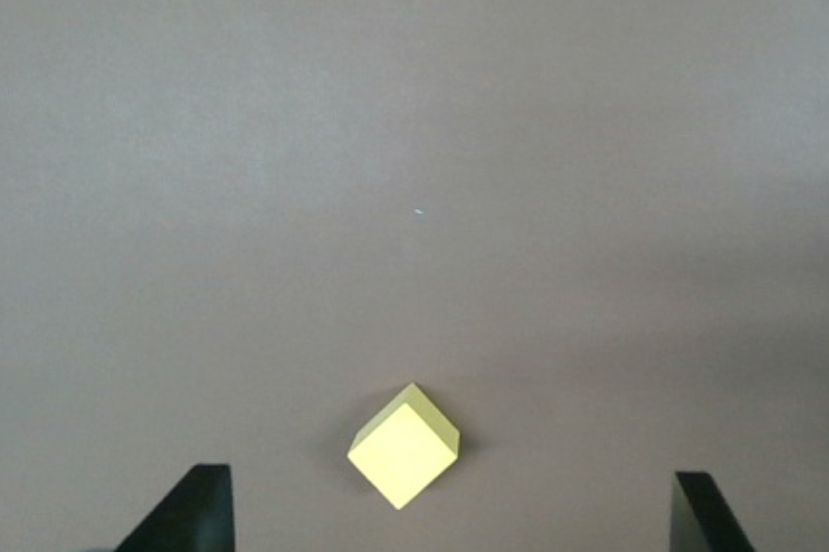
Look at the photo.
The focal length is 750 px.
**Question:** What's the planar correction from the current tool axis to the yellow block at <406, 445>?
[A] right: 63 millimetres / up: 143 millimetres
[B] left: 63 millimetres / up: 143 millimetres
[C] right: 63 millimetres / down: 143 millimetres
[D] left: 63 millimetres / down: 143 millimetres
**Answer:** [D] left: 63 millimetres / down: 143 millimetres

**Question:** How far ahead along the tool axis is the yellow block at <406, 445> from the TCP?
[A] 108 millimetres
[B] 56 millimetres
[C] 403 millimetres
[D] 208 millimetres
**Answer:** [C] 403 millimetres

